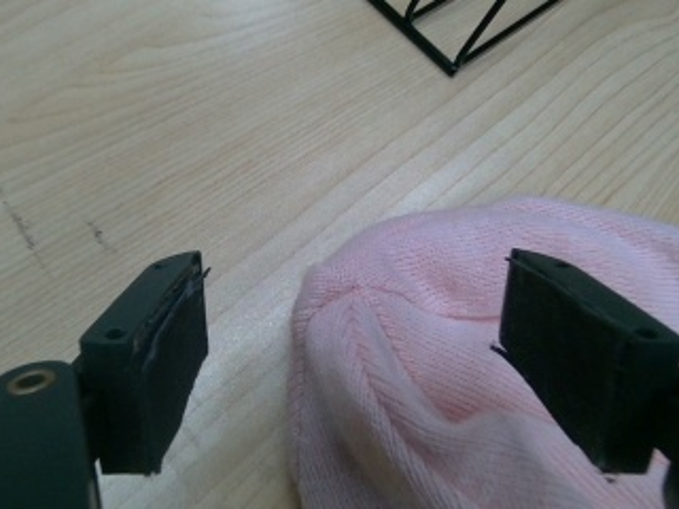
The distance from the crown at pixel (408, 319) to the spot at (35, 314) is 0.13m.
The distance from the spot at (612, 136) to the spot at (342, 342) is 0.15m.
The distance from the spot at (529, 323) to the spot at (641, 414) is 0.03m.
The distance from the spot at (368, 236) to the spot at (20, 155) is 0.14m.
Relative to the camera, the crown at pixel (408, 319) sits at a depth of 0.16m.
